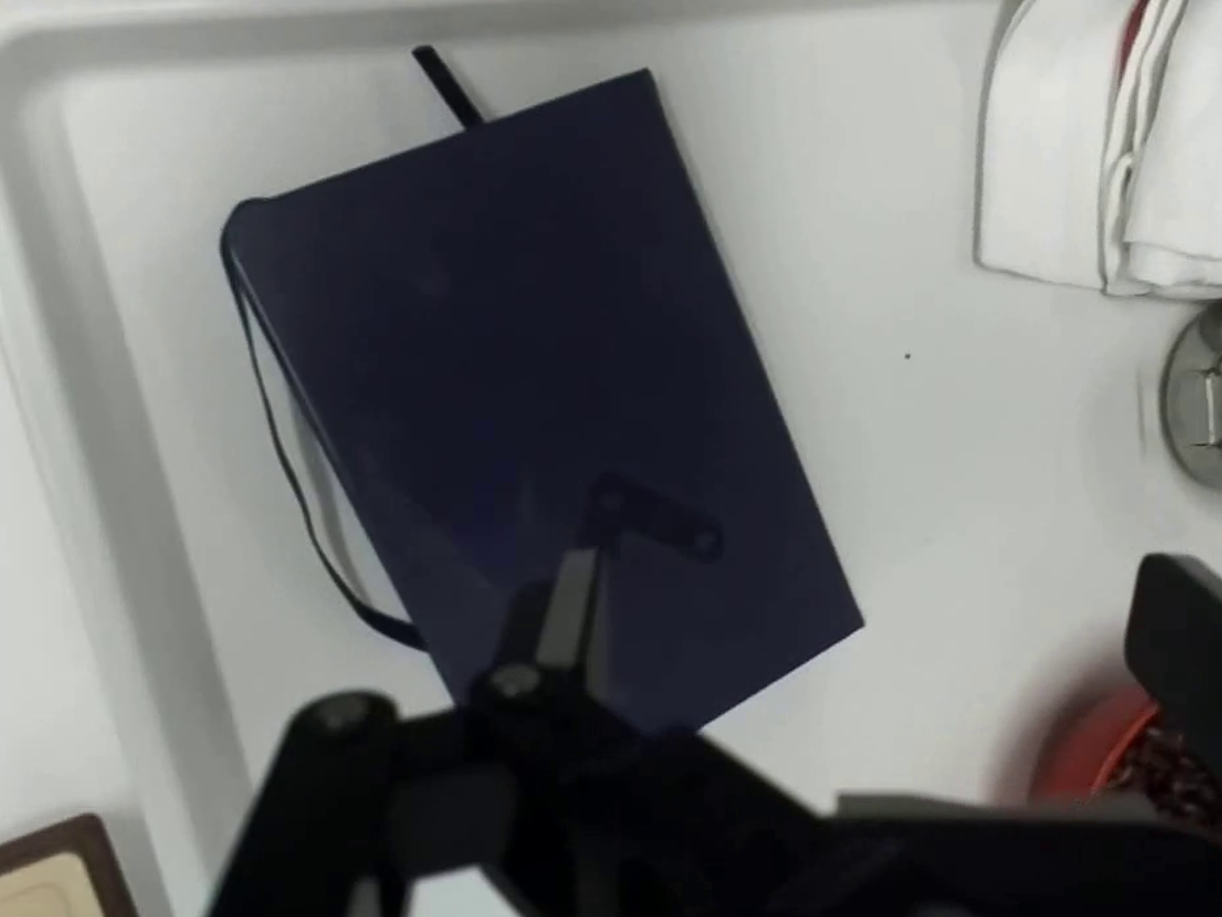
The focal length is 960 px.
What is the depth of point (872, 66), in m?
0.365
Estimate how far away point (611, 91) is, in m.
0.306
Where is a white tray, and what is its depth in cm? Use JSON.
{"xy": [133, 113], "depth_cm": 27.4}
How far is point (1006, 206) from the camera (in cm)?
38.8
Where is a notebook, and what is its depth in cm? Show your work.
Position in the image: (481, 284)
Edge pixels: (355, 509), (757, 354)
Apparent size = sqrt((757 - 355)^2 + (509 - 354)^2) = 431 px
Actual size ≈ 14.0 cm
Distance from the camera = focal length * actual size / apparent size = 960 * 14.0 / 431 = 31.2 cm
